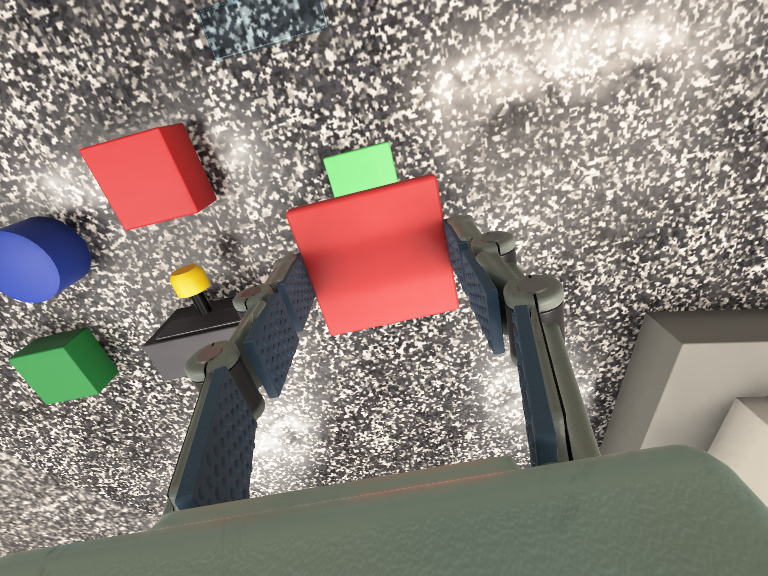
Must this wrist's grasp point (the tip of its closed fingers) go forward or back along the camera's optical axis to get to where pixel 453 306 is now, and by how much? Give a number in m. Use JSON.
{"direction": "forward", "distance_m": 0.027}

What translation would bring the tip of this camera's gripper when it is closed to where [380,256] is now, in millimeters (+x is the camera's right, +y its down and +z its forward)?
(2, -10, 14)

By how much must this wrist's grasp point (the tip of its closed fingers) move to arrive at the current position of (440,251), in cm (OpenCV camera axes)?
(3.0, -1.2, 1.3)

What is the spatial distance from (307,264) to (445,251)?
0.066m

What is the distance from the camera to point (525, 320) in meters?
0.097

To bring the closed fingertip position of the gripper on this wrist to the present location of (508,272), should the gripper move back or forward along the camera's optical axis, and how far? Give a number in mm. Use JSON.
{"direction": "back", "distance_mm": 47}

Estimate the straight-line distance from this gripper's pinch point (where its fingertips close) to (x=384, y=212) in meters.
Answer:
0.029

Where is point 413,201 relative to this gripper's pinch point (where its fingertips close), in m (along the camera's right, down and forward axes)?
(0.017, -0.033, 0.002)

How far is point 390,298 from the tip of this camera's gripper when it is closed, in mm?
27

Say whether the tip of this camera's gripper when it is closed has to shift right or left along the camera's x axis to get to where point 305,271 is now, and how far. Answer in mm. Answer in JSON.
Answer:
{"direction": "left", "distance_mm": 34}

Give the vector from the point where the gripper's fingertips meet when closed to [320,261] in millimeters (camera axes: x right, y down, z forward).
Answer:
(-27, -8, 15)

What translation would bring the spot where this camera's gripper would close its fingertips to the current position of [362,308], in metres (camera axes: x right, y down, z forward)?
(-0.008, 0.016, 0.027)

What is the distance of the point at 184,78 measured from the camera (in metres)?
0.366

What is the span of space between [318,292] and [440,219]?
0.228 feet

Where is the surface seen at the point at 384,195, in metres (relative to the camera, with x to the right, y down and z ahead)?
(0.000, -0.041, 0.171)

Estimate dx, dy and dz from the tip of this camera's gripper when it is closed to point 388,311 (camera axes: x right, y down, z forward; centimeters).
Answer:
(0.6, 1.7, 2.8)

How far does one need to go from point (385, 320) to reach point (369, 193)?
66mm

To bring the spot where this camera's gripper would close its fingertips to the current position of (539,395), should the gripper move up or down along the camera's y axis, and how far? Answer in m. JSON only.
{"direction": "down", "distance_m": 0.026}

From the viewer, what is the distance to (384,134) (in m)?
0.390

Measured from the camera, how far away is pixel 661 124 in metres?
0.387
